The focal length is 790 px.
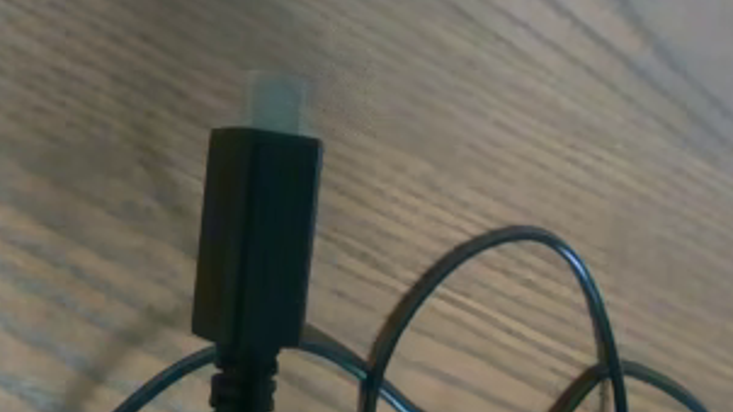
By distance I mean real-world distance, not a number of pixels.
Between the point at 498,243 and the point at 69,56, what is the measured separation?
16.6cm

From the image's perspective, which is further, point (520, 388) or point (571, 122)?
point (571, 122)

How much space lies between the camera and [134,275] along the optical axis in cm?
23.3

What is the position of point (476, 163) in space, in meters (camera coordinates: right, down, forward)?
(0.039, -0.015, 0.304)

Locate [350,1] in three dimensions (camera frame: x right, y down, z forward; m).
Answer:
(-0.007, -0.072, 0.289)

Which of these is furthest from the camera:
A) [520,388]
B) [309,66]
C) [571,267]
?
[571,267]

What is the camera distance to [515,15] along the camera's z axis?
0.325 metres

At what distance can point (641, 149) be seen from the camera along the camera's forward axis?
13.66 inches

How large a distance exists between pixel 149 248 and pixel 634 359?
7.83 inches

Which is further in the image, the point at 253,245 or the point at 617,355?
the point at 617,355

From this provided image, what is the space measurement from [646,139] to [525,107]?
0.202 feet

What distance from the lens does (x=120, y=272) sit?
0.231 meters

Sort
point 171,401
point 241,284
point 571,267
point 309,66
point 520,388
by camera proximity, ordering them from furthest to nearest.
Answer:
point 571,267 > point 520,388 > point 309,66 > point 171,401 > point 241,284

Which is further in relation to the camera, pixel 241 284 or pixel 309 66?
pixel 309 66

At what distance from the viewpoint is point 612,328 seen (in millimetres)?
324

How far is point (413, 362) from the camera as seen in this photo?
0.278 m

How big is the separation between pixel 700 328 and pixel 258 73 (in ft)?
0.700

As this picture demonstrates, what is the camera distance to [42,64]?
230 mm

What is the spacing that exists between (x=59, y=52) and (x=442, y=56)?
0.458ft

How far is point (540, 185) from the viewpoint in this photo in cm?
31.8

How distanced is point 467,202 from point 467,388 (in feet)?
0.221

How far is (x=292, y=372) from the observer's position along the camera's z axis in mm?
254

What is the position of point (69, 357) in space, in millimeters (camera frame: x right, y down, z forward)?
(-87, 45, 219)
